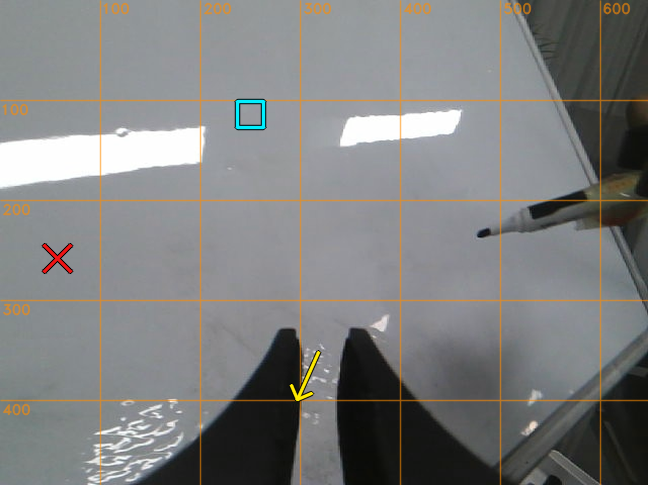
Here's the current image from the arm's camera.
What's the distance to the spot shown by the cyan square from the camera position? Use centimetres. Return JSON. {"answer_cm": 32.9}
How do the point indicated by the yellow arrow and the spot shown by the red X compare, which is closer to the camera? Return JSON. {"answer": "point indicated by the yellow arrow"}
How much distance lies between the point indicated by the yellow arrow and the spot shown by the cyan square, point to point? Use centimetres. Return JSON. {"answer_cm": 25.2}
